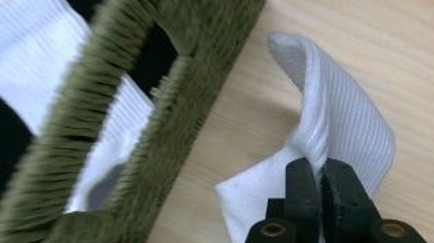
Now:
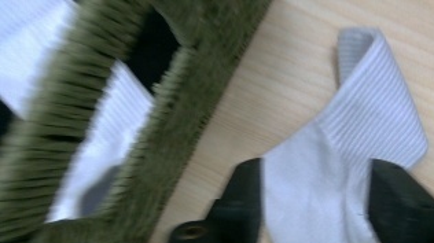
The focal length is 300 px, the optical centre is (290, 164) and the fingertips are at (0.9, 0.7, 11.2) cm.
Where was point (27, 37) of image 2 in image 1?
[32, 45]
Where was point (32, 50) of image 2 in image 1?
[37, 57]
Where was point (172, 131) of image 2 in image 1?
[171, 132]
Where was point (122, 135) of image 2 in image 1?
[123, 136]
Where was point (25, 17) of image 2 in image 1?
[29, 26]
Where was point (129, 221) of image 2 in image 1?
[132, 215]
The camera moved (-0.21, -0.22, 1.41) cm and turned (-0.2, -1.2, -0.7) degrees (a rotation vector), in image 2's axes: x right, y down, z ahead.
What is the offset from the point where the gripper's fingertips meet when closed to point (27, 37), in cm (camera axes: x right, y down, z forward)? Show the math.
Same point in image 1: (32, 45)
Lens distortion: small
Corrected for the turn = (32, 45) rotated by (0.2, 1.2, 0.7) degrees = (44, 43)
Disparity in x = 44 - 27 = 17 px
Pixels from centre = 44 - 290 = -246 px
Depth = (focal length × move right - pixels from centre × move ahead) / disparity = (300 × (-0.21) - (-246) × 1.41) / 17 = (-63 - (-346.86)) / 17 = 283.86 / 17 = 16.7 cm
Right of the camera ≈ -14.8 cm
Down from the camera ≈ -7.2 cm
Offset = (right, down, depth) - fingertips = (-14.8, -7.2, 16.7) - (0.9, 0.7, 11.2) = (-15.7, -7.9, 5.5) cm
Would the fingertips close on that exact spot? no
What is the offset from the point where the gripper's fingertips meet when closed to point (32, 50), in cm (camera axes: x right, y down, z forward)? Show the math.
Same point in image 1: (37, 57)
Lens distortion: small
Corrected for the turn = (37, 57) rotated by (0.2, 1.2, 0.7) degrees = (49, 55)
Disparity in x = 49 - 32 = 17 px
Pixels from centre = 49 - 290 = -241 px
Depth = (focal length × move right - pixels from centre × move ahead) / disparity = (300 × (-0.21) - (-241) × 1.41) / 17 = (-63 - (-339.81)) / 17 = 276.81 / 17 = 16.3 cm
Right of the camera ≈ -14.2 cm
Down from the camera ≈ -6.3 cm
Offset = (right, down, depth) - fingertips = (-14.2, -6.3, 16.3) - (0.9, 0.7, 11.2) = (-15.1, -7.0, 5.1) cm
Would the fingertips close on that exact spot? no
